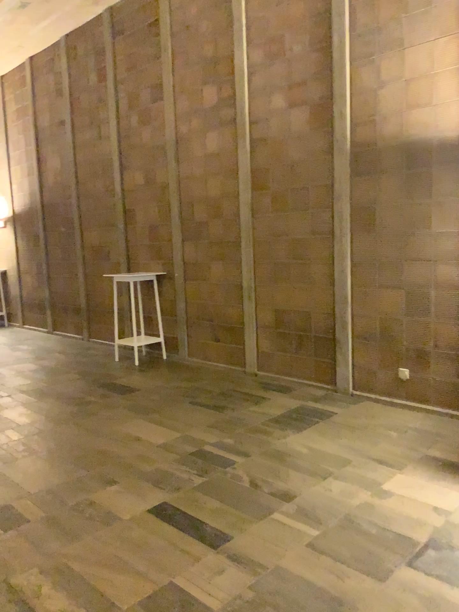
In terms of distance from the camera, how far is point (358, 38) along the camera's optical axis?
4.49 meters

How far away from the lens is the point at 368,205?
463cm

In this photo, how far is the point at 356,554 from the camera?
2.48 meters

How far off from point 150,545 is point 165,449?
1.20 m

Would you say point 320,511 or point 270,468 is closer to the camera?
point 320,511

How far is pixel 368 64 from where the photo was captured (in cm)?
446

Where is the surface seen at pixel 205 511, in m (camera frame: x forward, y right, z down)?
(2.91, -0.13, 1.22)

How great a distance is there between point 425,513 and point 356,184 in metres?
2.94

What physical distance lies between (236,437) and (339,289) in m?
1.81

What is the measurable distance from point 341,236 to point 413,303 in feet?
3.04

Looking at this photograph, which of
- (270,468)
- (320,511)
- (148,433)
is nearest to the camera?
(320,511)

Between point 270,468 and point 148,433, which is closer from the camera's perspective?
point 270,468

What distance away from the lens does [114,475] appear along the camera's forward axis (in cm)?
340

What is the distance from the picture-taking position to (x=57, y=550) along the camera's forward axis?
2.61 meters

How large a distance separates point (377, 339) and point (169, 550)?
2.87m

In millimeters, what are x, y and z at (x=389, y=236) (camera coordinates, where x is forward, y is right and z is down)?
(4504, 1431, -556)

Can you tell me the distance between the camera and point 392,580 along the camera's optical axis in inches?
89.8

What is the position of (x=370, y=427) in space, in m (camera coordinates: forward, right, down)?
(4.09, 1.15, 1.04)

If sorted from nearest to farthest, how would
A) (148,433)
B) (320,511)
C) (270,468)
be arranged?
(320,511), (270,468), (148,433)

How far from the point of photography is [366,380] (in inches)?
191

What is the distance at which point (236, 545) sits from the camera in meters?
2.59

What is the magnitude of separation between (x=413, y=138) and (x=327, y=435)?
2545 mm
